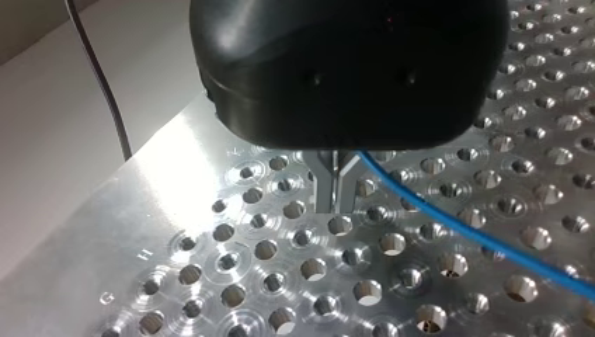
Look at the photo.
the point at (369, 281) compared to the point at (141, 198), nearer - the point at (369, 281)
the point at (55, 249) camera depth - 7 inches
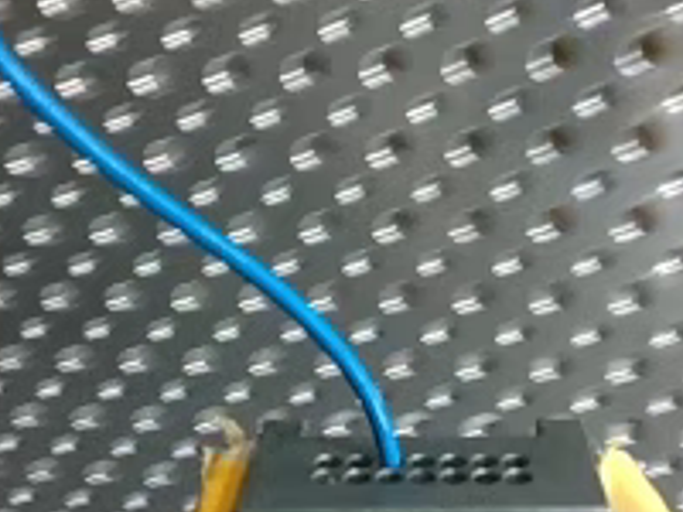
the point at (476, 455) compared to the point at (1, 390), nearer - the point at (476, 455)
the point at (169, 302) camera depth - 12 inches
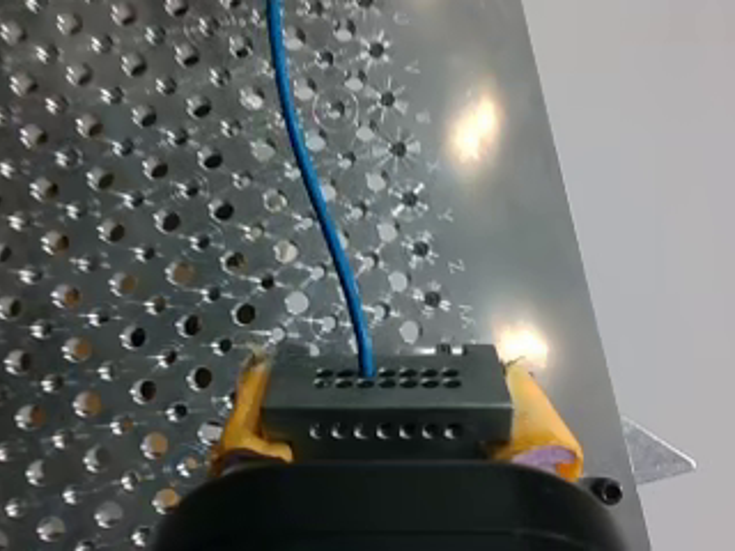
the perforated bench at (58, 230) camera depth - 10 inches
